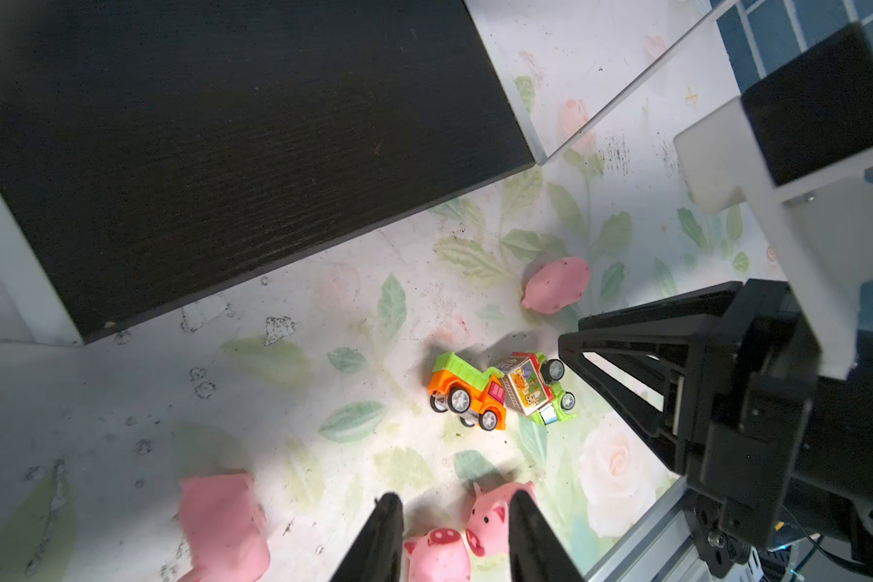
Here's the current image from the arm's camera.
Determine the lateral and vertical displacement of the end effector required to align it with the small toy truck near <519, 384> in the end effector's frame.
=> 0.039 m to the right; 0.040 m down
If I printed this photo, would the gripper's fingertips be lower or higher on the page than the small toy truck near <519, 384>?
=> lower
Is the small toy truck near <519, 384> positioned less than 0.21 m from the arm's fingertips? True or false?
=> true
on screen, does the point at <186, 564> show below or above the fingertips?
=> below
